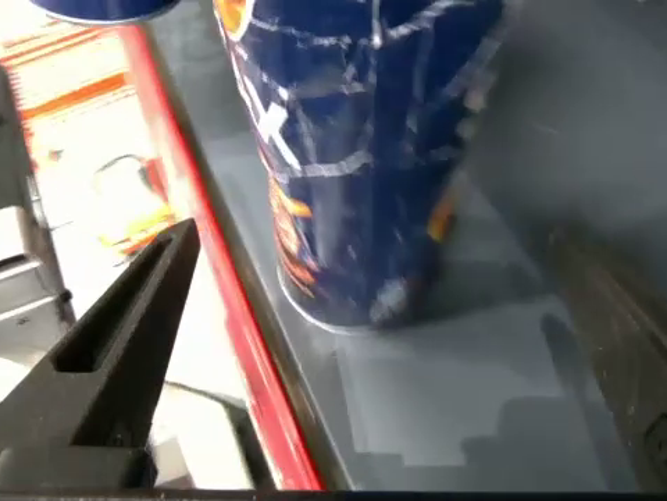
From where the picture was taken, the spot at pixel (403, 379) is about 196 millimeters away.
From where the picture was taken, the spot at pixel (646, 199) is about 233 millimeters away.
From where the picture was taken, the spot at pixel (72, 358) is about 79 millimeters away.
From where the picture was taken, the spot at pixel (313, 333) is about 207 millimeters away.
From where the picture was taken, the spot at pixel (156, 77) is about 295 millimeters away.
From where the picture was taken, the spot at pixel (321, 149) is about 99 millimeters away.
